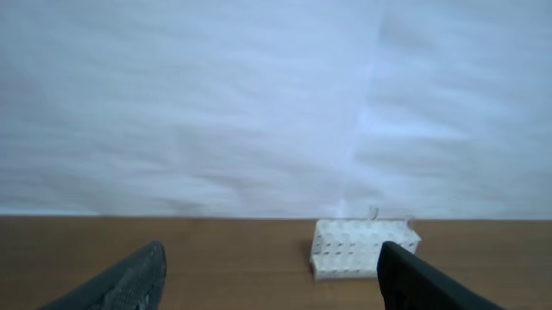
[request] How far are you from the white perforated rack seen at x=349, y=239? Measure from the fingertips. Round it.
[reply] 16 inches
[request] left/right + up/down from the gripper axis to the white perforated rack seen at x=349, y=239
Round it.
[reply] right by 5 inches, down by 10 inches
